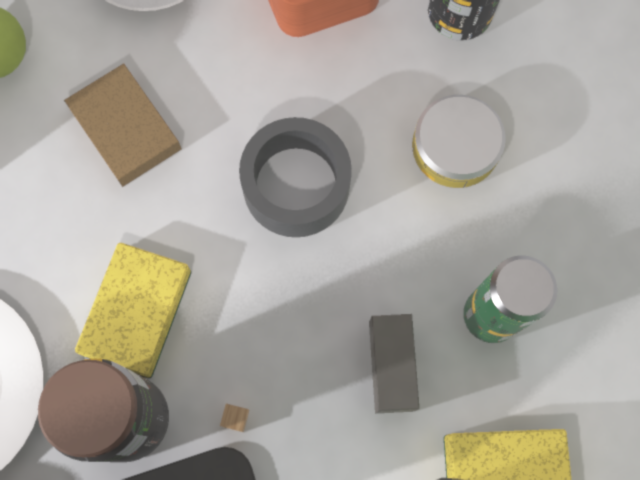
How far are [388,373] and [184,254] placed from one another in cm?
22.2

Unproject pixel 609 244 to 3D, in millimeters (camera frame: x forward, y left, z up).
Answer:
(841, -274, -4)

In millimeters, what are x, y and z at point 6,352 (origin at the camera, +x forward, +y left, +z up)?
(801, 283, -101)

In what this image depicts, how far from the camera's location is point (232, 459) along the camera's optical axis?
2.555 feet

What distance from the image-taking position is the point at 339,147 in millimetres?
811

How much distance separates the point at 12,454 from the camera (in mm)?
770

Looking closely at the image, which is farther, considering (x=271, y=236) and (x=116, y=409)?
(x=271, y=236)

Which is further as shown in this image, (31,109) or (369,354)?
(31,109)

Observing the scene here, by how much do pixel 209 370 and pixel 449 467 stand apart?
0.230 m

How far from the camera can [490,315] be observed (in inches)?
28.46

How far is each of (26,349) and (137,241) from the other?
0.139 m

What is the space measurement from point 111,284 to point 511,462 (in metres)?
0.383

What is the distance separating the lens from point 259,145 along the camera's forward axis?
81.1cm

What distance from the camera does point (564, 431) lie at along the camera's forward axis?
76.0 centimetres

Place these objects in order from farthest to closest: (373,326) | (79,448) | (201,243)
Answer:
1. (201,243)
2. (373,326)
3. (79,448)

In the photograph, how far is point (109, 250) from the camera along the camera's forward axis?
83.4 centimetres

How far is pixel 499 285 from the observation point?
693 millimetres
